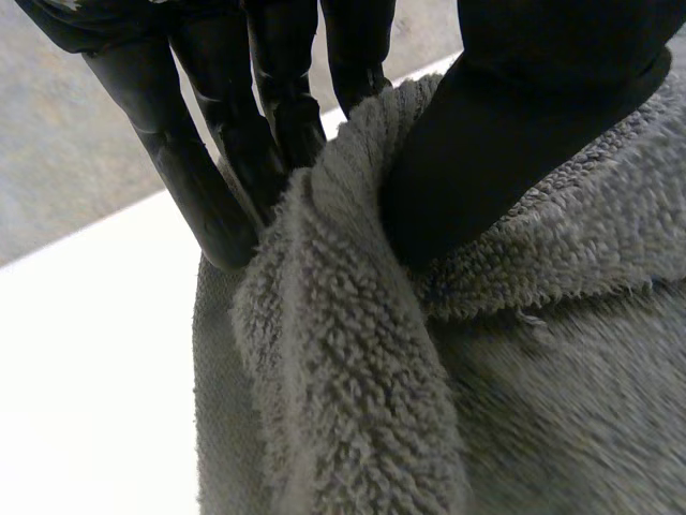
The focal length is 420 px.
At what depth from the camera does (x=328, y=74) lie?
2.177 feet

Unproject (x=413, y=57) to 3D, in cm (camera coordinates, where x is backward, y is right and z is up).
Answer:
(-70.4, 11.6, 34.3)

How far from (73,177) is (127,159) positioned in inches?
2.94

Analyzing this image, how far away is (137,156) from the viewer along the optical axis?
0.602 metres

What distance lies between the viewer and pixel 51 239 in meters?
0.598

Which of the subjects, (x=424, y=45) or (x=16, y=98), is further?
(x=424, y=45)

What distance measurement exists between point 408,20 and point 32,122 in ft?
1.867

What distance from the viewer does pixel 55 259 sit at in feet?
1.699

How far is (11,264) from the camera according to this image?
57.9cm

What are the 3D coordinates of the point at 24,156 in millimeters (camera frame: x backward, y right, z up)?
(-552, -424, 139)

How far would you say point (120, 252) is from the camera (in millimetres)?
445

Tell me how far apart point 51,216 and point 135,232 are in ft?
0.637

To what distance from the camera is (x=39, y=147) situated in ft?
1.820

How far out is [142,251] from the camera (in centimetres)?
42.4

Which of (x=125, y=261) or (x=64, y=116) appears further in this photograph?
(x=64, y=116)

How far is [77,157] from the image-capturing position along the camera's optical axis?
1.887 ft

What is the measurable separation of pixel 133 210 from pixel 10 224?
16.7 centimetres

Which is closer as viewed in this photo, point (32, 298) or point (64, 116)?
point (32, 298)

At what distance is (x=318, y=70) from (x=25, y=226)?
482 millimetres

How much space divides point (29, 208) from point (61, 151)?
0.092 m

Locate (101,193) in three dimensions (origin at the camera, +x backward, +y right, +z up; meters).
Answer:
(-0.602, -0.350, 0.097)
